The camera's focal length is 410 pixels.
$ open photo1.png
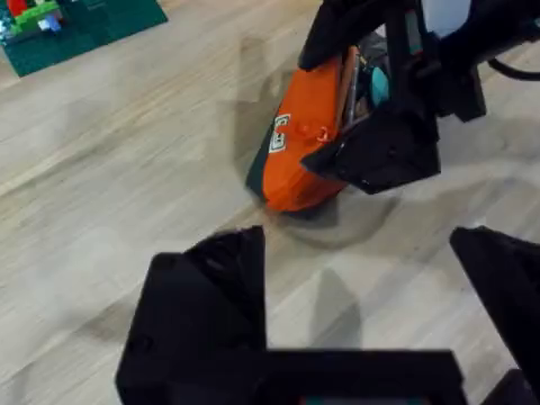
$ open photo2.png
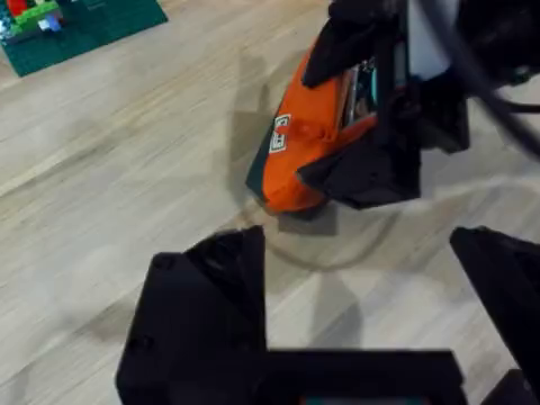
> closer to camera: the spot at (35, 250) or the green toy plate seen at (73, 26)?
spot at (35, 250)
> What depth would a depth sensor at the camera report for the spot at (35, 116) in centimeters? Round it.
39
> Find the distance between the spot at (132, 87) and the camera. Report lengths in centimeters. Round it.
42
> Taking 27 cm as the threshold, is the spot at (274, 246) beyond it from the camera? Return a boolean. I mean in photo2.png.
True
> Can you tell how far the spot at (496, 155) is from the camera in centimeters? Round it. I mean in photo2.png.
48
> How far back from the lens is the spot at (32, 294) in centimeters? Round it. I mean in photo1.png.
35
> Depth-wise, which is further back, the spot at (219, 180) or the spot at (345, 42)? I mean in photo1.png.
spot at (219, 180)
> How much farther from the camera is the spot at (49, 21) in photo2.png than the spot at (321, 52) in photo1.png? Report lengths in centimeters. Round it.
6
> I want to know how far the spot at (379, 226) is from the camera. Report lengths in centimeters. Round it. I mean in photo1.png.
43
